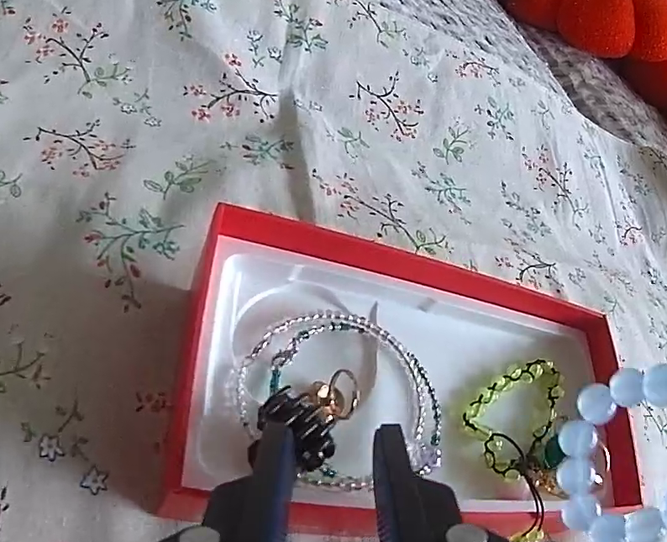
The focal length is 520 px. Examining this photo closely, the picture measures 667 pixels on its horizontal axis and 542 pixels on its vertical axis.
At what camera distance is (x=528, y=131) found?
40.4 cm

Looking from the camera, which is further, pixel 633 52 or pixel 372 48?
pixel 633 52

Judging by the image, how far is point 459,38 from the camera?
41.1 cm

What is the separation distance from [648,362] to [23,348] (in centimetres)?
37.4

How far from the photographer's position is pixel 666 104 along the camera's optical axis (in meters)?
0.69

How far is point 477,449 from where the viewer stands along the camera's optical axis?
0.565 feet

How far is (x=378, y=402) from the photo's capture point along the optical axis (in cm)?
17.1

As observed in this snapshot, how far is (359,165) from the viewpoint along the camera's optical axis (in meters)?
0.31

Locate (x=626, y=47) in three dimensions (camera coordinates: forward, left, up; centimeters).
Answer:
(63.2, -43.2, 34.2)

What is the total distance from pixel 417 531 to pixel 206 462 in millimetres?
72

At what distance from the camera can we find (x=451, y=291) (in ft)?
0.65

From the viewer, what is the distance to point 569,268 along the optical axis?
334mm

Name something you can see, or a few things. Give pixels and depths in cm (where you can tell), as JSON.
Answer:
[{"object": "red box", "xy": [187, 377], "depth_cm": 12.8}, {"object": "small black hair tie", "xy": [296, 427]}, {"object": "clear bead necklace", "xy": [414, 372]}, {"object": "gold ring", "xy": [338, 393]}, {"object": "yellow-green bracelet", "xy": [502, 397]}]

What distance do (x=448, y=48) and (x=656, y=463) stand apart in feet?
1.12

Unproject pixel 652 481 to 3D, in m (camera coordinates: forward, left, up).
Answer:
(0.255, -0.197, -0.125)

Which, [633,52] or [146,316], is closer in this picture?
[146,316]

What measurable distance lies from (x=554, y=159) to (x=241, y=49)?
271mm

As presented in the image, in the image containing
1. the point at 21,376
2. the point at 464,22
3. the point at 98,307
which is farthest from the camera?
the point at 464,22
